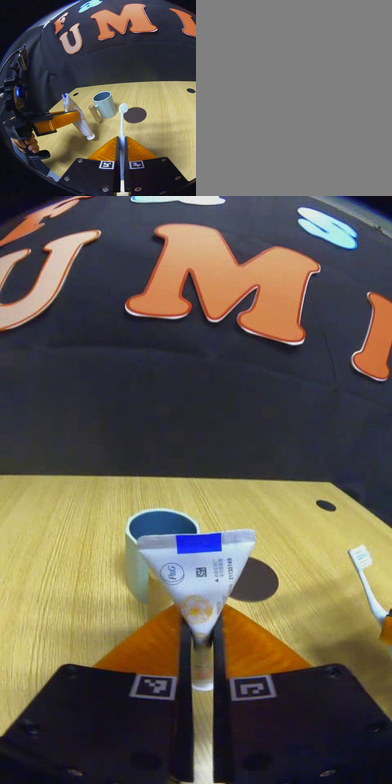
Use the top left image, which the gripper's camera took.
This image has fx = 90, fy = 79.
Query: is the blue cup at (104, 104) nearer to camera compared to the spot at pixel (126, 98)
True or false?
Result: true
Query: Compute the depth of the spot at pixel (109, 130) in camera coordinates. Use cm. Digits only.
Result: 29.3
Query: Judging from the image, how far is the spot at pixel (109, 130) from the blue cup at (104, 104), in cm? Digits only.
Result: 10.9
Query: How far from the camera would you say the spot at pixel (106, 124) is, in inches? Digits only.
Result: 12.8
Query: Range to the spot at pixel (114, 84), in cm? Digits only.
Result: 66.0
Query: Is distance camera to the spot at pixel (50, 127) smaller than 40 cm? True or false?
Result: true
